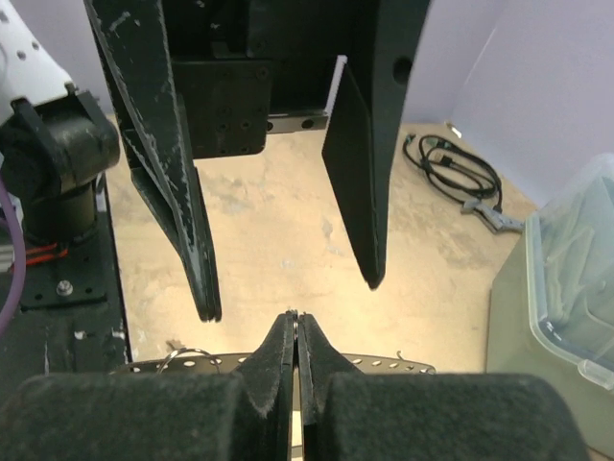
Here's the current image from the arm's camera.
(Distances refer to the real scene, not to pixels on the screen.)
1. Report the point-to-point distance between the spot at pixel [505, 265] and the spot at pixel [41, 106]. Answer in a sentence.
I get 512 millimetres.
2. Need depth of the spot at pixel [466, 186] from the camera. Tell me briefly.
About 747 millimetres.
3. Depth of the spot at pixel [171, 421] from the viewer? Tell me briefly.
32 millimetres, roughly.
4. Taking depth into account, what's the distance between the spot at pixel [171, 421] and the spot at pixel [272, 279]? Answer in a sentence.
It comes to 436 millimetres.
5. From this vantage point, how far off is the spot at pixel [272, 279]? Tell me briefly.
Approximately 465 millimetres.
